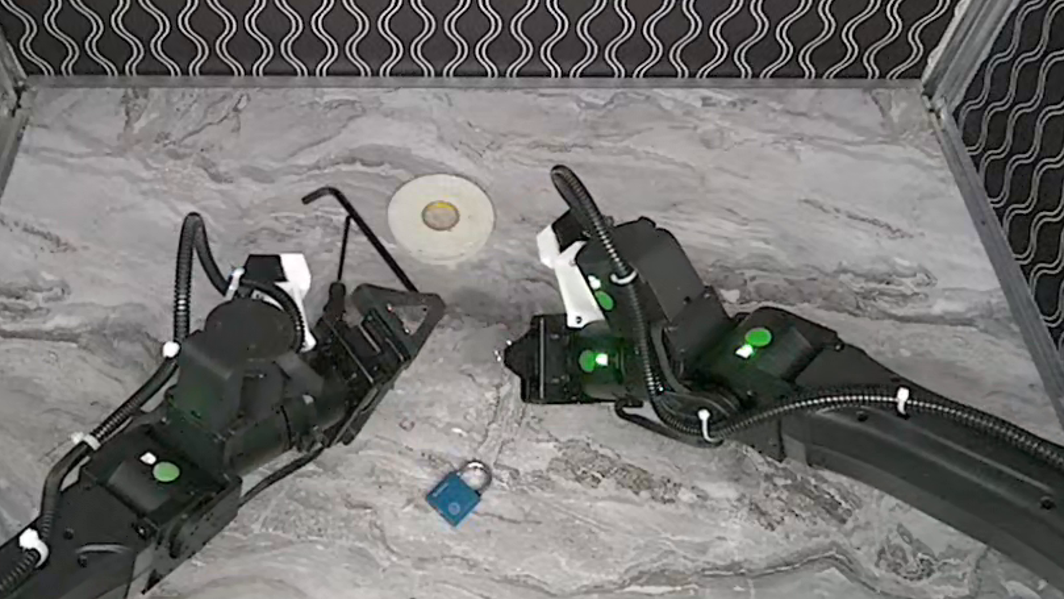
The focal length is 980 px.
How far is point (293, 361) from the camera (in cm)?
60.4
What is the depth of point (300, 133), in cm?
117.1
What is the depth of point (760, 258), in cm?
106.2
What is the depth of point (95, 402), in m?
0.957
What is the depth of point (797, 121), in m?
1.190
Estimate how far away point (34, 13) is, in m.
1.185
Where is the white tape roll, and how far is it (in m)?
(442, 220), 1.091 m
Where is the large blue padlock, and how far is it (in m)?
(459, 493), 0.883 m
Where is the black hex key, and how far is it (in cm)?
(329, 191), 111.6 cm
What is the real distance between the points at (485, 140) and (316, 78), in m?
0.247
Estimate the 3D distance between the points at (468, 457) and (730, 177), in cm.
46.6
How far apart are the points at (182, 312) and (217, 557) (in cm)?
36.6
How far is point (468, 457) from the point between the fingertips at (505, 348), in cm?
15.5
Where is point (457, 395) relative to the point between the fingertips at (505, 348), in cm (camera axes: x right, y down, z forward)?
-3.6, 6.9, 13.9
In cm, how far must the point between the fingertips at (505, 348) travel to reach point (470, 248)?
24.5
